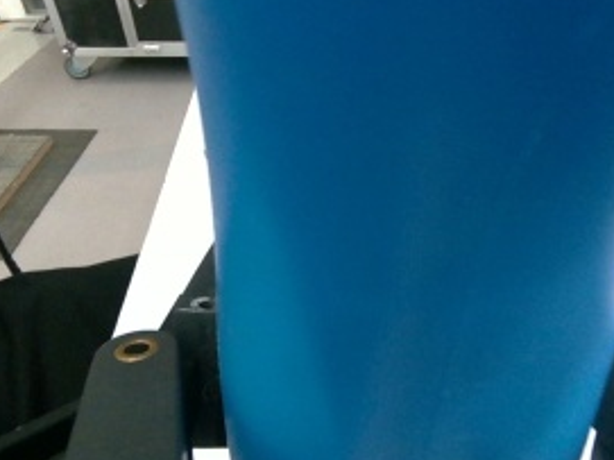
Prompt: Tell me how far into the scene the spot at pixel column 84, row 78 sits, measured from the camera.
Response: roughly 2.047m

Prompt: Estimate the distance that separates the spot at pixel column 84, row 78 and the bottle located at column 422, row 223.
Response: roughly 2.290m

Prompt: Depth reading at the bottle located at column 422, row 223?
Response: roughly 0.046m

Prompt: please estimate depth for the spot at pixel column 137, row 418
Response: roughly 0.061m

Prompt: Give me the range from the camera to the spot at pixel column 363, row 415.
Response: roughly 0.059m

